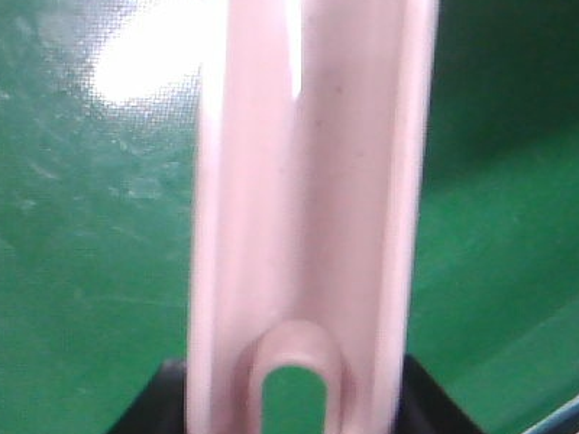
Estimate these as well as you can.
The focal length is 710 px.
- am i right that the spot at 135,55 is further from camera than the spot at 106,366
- No
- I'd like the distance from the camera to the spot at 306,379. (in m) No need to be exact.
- Approx. 0.23 m
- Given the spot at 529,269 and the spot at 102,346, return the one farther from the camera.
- The spot at 102,346
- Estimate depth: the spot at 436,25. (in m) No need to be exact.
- Approx. 0.17 m
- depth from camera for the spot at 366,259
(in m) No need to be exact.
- Approx. 0.11 m
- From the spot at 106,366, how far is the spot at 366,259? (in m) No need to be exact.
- Approx. 0.15 m
